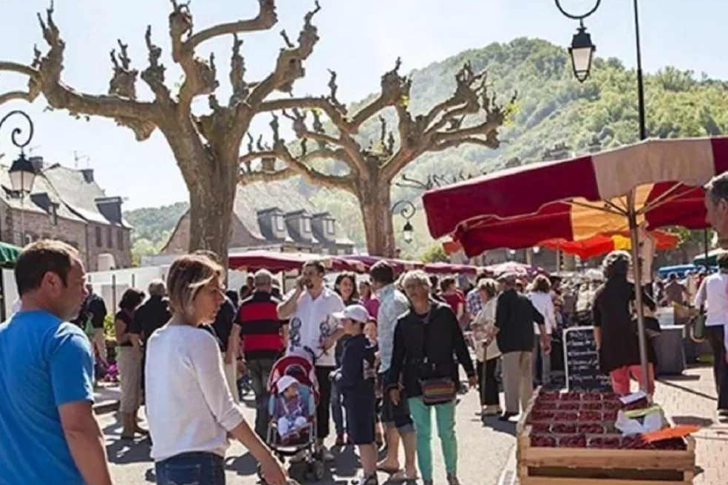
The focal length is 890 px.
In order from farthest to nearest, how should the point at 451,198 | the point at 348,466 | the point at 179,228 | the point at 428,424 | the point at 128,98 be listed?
1. the point at 179,228
2. the point at 128,98
3. the point at 348,466
4. the point at 428,424
5. the point at 451,198

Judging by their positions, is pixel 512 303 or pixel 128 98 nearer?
pixel 512 303

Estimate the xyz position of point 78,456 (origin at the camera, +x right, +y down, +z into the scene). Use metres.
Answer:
(-0.91, 0.68, 2.76)

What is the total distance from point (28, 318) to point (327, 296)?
19.2 ft

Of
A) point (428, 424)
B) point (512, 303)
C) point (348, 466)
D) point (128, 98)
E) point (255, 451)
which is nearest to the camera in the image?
point (255, 451)

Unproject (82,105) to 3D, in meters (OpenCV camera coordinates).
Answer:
(-5.70, -2.78, 17.85)

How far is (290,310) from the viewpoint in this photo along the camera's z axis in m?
9.10

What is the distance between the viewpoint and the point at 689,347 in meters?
17.1

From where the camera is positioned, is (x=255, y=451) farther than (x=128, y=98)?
No

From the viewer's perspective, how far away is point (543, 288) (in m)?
12.8

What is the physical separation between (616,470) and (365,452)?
3.45 metres

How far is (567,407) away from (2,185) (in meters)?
52.1

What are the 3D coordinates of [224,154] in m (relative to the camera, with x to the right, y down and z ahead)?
(-2.98, -1.88, 18.96)

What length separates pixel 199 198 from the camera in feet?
60.6

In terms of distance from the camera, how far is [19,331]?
112 inches

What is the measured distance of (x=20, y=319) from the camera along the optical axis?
2888mm

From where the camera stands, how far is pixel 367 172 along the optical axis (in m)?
32.5

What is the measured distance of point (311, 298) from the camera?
8689mm

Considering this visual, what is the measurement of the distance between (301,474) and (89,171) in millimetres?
62019

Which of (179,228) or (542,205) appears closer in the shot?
(542,205)

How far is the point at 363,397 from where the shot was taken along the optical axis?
7494 mm

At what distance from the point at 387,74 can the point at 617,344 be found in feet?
60.1

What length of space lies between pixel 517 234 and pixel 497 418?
4.99 m
